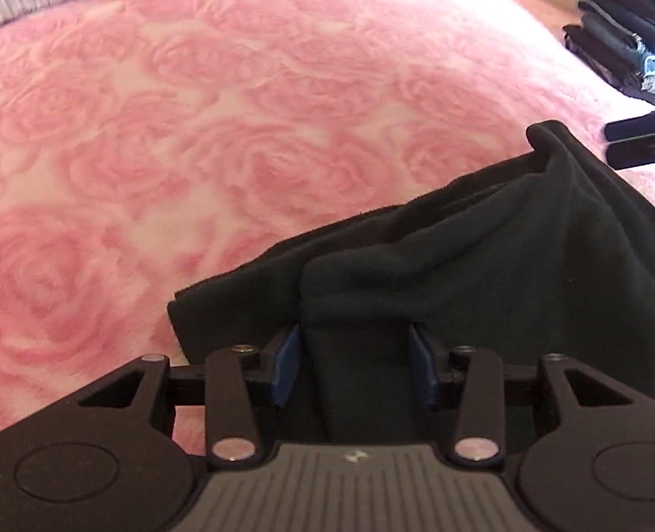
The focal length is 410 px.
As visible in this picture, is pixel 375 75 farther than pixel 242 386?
Yes

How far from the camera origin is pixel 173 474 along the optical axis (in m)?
0.06

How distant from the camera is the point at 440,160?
1.003ft

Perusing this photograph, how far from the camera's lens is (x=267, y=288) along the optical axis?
175 mm

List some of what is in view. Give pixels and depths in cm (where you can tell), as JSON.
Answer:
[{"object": "pink bed", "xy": [199, 125], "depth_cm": 30.2}, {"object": "black garment", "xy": [529, 266]}]

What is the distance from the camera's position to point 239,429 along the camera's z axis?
71 mm

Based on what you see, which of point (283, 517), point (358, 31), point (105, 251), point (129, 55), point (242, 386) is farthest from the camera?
point (358, 31)

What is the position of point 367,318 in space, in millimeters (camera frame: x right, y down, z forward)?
(16, 21, 163)

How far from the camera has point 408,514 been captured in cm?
4.9

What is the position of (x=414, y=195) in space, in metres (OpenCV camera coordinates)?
(0.060, -0.049, 0.277)

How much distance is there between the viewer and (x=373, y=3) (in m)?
0.53

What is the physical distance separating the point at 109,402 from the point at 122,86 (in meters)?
0.35

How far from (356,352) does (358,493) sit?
0.11 m

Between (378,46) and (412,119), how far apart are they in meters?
0.17

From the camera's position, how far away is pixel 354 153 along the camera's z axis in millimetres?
300

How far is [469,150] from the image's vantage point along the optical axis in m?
0.32

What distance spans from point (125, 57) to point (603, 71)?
692 mm

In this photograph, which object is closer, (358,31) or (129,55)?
(129,55)
